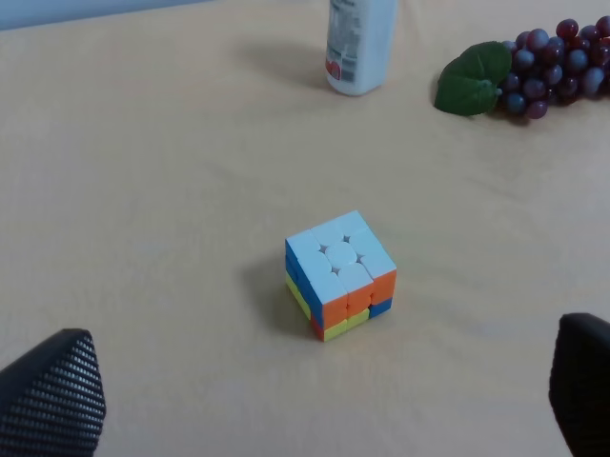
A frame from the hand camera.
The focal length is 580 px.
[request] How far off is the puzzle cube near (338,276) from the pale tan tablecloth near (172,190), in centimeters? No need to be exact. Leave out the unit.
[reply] 18
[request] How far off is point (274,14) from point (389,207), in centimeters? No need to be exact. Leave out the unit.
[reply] 27
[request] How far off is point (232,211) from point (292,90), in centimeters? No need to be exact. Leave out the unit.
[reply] 15
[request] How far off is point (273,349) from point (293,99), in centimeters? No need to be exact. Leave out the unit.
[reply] 24
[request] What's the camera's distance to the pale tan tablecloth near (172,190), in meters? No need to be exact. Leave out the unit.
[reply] 0.46
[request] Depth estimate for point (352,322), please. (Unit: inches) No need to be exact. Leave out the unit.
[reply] 15
